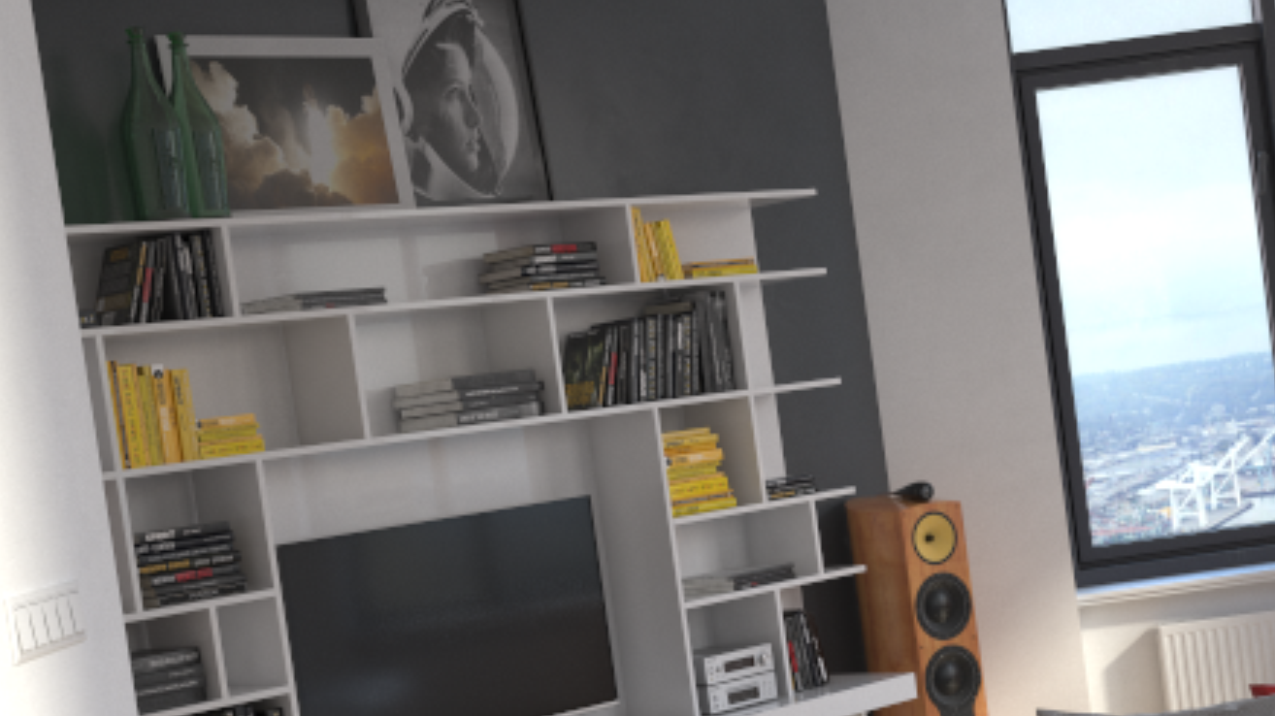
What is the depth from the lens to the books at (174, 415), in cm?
654.7
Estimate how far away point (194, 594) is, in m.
6.545
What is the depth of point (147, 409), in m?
6.495
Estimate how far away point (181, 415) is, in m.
6.550
